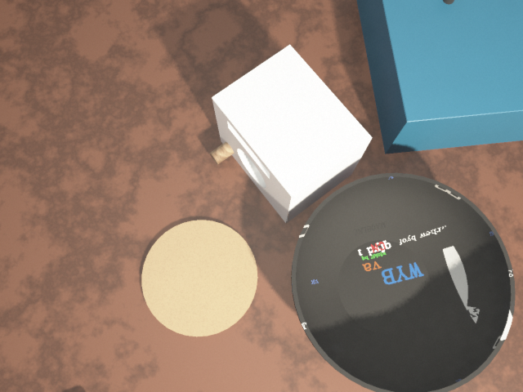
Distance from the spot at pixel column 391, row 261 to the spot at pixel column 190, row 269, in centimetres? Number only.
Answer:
16.3
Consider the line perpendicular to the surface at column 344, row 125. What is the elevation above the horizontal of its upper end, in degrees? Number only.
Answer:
90
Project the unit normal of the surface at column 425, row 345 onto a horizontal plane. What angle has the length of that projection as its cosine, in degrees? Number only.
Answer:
53
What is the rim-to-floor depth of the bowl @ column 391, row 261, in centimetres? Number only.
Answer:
5.3
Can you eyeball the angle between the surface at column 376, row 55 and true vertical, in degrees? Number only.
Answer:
0
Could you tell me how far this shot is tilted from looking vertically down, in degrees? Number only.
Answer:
16
